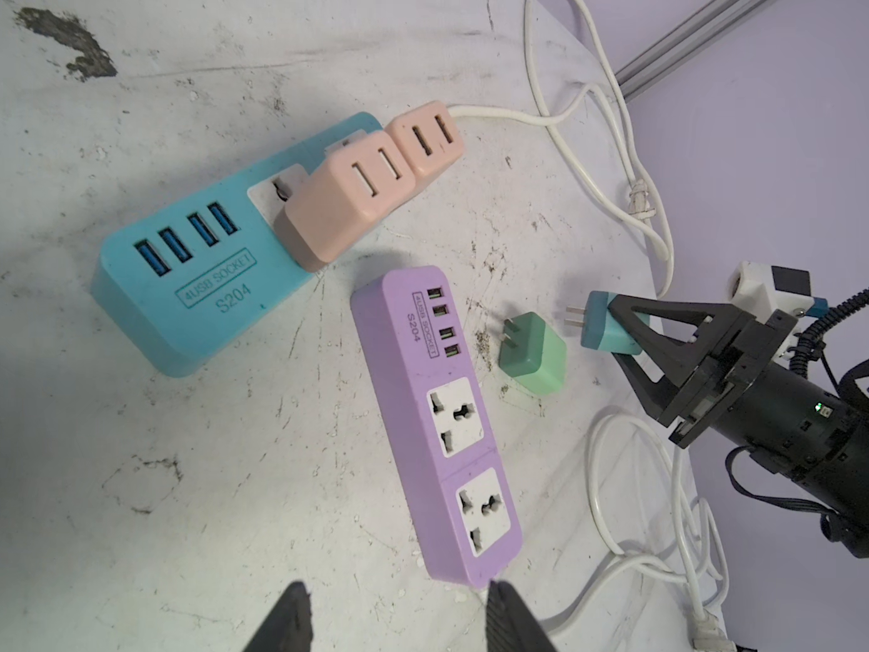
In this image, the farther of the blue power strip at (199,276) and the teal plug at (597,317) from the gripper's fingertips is the teal plug.
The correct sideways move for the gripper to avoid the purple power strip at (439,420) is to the left.
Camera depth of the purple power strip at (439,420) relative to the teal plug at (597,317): closer.
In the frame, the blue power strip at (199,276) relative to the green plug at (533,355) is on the left.
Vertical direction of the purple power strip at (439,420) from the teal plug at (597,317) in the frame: down
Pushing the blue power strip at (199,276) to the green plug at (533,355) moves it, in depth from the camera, farther
